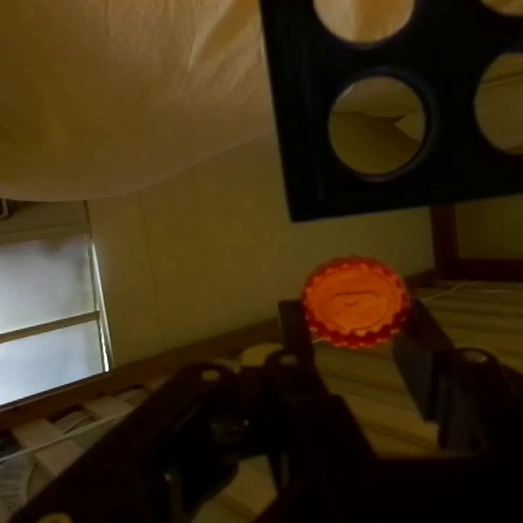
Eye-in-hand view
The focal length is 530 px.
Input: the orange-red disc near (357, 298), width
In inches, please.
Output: about 1.2 inches
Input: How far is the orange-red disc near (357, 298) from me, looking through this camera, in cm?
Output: about 15.0 centimeters
